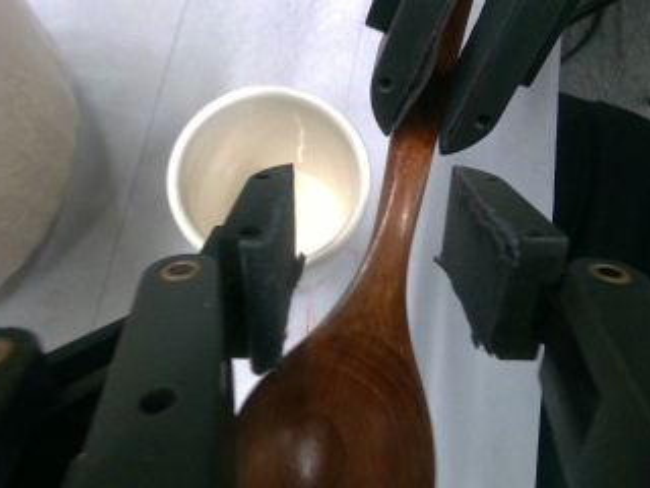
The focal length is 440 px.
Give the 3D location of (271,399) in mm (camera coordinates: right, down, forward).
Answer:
(-9, 26, 75)

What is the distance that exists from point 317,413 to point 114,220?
0.165m

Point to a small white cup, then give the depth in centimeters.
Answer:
[246,153], 16.2 centimeters

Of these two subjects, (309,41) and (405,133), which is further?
(309,41)

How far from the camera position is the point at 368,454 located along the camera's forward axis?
7.4 centimetres

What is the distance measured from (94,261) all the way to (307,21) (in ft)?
0.521

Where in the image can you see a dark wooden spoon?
(388, 265)

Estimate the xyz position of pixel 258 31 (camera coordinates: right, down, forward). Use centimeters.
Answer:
(-3.4, -11.0, 22.7)

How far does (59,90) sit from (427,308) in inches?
7.06

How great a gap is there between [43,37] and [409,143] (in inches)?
6.34

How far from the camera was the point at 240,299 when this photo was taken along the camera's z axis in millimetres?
73

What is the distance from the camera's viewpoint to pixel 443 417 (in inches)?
7.40

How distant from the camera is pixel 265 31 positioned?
0.227m

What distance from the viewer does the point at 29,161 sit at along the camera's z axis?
15.9 cm

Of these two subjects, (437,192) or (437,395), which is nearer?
(437,395)

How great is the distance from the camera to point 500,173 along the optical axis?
0.213 metres

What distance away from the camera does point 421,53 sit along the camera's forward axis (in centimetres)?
8.4

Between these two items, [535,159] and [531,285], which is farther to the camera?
[535,159]

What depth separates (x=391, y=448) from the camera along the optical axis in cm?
7.4
